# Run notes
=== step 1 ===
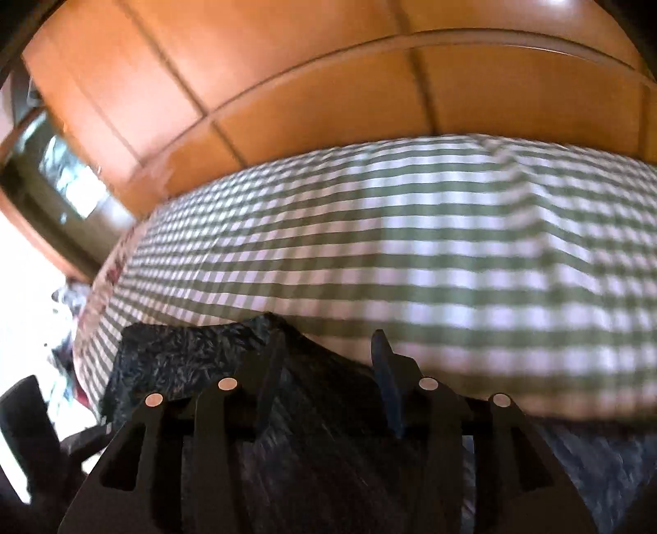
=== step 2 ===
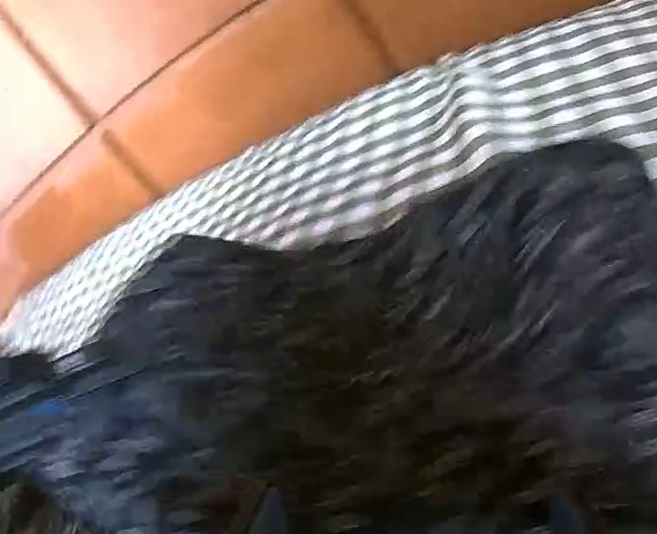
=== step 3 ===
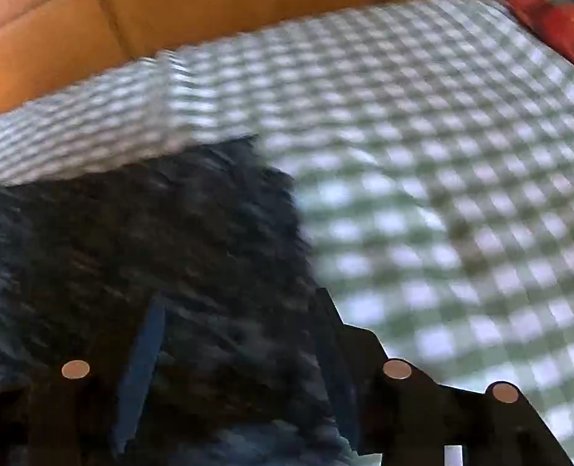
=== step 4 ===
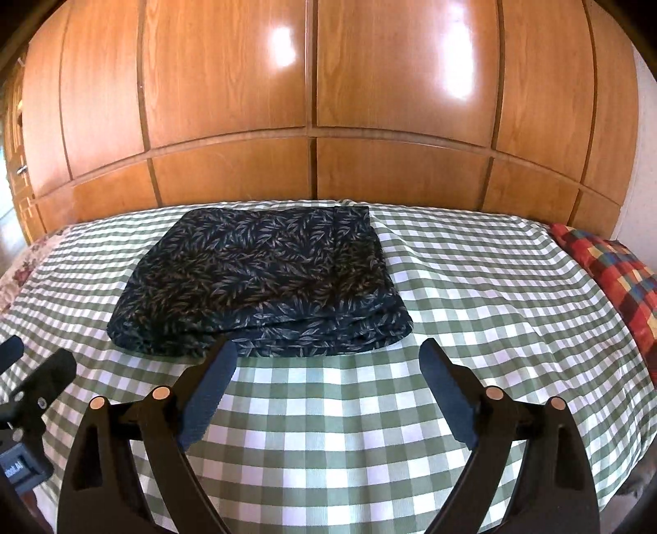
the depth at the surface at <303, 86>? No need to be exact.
roughly 38 centimetres
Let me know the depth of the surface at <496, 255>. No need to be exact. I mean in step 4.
roughly 36 centimetres
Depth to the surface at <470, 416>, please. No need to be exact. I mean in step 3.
roughly 7 centimetres
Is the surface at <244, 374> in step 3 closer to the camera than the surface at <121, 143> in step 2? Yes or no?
yes
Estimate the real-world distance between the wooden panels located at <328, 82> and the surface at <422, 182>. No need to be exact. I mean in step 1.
roughly 23 centimetres
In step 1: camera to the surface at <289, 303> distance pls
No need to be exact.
roughly 22 centimetres
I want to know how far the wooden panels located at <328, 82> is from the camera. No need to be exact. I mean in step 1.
roughly 31 centimetres
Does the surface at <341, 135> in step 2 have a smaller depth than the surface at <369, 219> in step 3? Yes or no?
no
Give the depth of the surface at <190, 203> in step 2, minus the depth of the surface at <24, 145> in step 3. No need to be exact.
29 centimetres
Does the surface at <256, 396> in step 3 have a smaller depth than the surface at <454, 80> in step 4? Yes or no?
yes
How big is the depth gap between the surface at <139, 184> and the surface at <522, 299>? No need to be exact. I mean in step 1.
roughly 55 centimetres
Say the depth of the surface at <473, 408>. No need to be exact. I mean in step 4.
roughly 6 centimetres
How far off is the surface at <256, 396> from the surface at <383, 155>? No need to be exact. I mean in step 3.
roughly 19 centimetres
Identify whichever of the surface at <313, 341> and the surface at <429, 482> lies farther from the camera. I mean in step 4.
the surface at <313, 341>
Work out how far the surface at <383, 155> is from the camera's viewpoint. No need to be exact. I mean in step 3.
roughly 27 centimetres
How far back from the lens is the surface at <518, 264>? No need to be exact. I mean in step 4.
roughly 34 centimetres
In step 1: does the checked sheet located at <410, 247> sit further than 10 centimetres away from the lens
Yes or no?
yes
